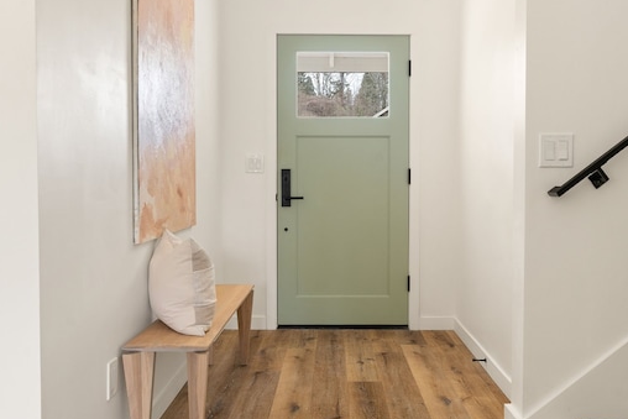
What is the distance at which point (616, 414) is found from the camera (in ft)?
5.83

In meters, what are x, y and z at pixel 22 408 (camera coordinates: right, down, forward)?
(-0.76, 0.52, 1.42)

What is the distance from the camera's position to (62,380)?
1554mm

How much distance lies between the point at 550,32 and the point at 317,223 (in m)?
2.30

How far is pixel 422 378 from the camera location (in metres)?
2.83

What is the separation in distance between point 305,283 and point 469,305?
1164 millimetres

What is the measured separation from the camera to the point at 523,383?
5.94ft

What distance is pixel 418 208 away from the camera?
12.2ft

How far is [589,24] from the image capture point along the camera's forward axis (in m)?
1.76

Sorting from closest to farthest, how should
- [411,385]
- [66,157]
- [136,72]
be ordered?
[66,157] → [136,72] → [411,385]

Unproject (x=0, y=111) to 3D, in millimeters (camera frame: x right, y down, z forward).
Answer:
(-804, -252, 1388)

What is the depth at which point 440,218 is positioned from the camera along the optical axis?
3724mm

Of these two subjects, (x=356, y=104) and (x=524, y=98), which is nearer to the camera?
(x=524, y=98)

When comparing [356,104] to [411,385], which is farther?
[356,104]

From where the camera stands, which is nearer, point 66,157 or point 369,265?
point 66,157

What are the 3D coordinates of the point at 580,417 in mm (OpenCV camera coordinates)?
(928, 723, 1791)

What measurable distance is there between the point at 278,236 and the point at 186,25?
5.29 feet

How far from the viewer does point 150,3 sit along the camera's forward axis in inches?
87.0

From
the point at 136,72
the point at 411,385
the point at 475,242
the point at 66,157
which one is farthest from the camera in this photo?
the point at 475,242

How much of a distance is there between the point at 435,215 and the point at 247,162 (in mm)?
1401

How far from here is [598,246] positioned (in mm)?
1783

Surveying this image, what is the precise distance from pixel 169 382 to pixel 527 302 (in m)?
1.73

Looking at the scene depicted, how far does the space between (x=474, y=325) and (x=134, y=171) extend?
223 centimetres
